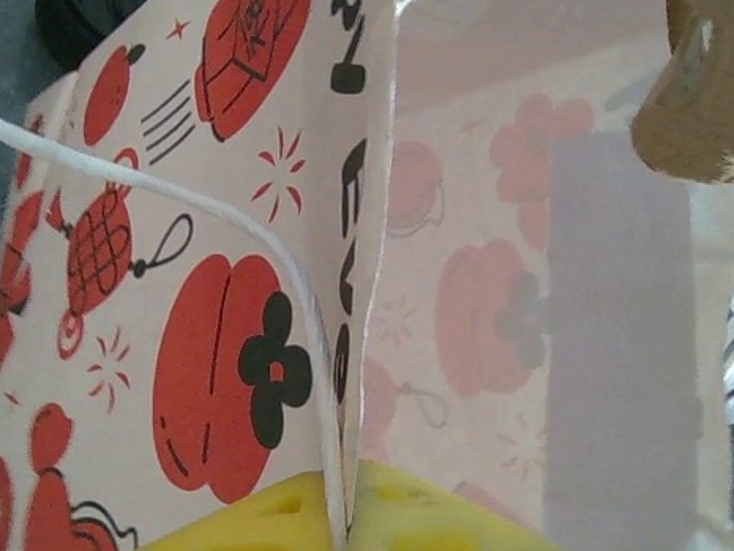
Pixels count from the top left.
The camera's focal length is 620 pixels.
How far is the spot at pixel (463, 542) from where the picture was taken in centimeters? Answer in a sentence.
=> That's 7.1 centimeters.
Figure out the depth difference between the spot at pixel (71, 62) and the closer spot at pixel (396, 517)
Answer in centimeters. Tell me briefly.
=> 25.5 centimeters behind.
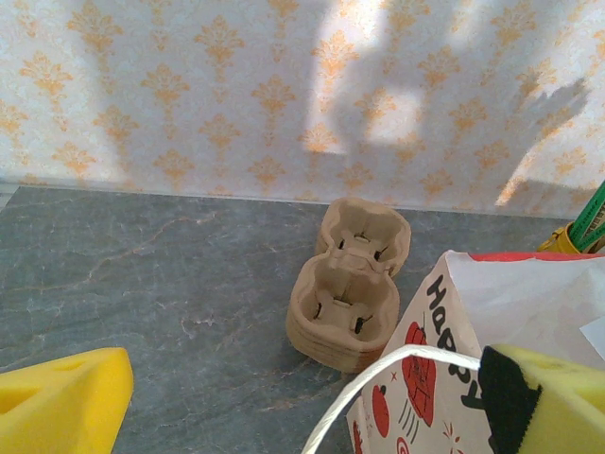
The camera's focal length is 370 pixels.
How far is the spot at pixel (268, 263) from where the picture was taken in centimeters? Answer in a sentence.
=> That's 50.4 centimeters.
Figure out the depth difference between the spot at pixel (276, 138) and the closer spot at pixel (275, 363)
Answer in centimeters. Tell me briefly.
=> 14.1 centimeters behind.
